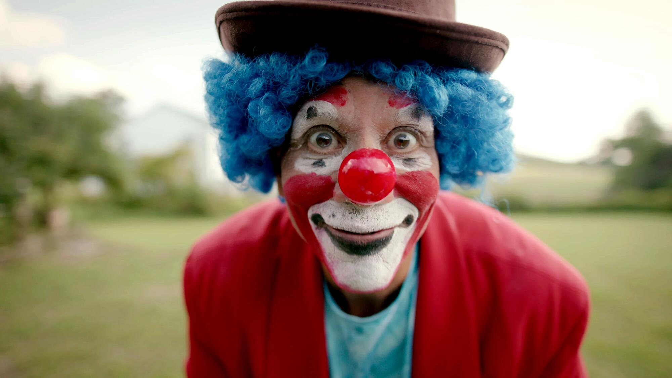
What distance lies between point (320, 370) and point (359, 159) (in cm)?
82

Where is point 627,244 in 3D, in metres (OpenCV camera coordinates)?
(4.88, 0.93, 6.18)

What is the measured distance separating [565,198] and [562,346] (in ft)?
33.7

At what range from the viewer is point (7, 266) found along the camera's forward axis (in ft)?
16.1

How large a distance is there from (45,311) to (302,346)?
379 centimetres

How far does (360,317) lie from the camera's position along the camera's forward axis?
151 centimetres

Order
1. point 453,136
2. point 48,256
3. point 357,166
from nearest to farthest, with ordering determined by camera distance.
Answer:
point 357,166 → point 453,136 → point 48,256

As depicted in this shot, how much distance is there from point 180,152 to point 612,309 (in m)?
11.4

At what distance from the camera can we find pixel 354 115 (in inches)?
44.5

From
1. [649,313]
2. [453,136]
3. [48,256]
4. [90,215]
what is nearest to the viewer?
[453,136]

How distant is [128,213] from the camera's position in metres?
10.1

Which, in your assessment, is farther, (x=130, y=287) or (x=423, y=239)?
(x=130, y=287)

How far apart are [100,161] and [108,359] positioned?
3846 millimetres

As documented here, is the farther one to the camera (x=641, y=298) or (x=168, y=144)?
(x=168, y=144)

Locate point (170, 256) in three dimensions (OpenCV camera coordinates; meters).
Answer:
(-2.62, 1.06, 5.85)

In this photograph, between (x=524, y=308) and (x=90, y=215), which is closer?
(x=524, y=308)

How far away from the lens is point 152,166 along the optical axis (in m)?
11.2

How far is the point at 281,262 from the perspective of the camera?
154 centimetres

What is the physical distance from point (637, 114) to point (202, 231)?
10.6m

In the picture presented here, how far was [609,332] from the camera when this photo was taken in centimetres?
332

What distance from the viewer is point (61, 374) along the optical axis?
9.12ft

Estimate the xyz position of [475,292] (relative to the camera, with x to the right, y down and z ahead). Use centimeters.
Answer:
(52, 39, 139)

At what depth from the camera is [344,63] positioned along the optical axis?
1.14m
